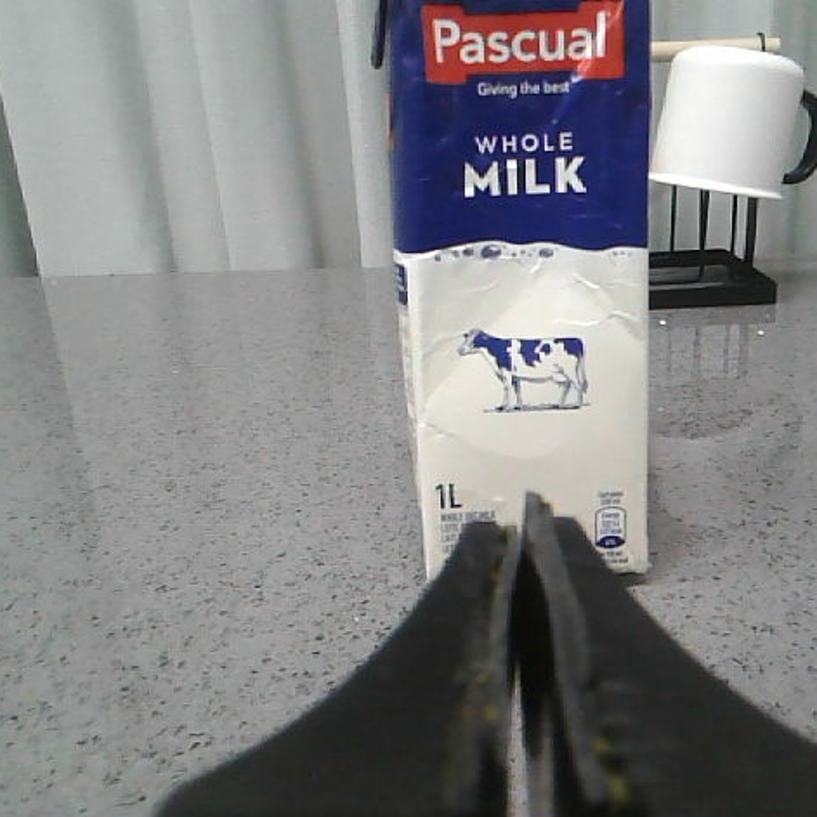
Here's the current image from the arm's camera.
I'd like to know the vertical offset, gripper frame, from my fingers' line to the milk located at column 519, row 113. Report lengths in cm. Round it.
up: 6 centimeters
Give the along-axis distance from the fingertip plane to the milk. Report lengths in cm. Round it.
15 centimeters
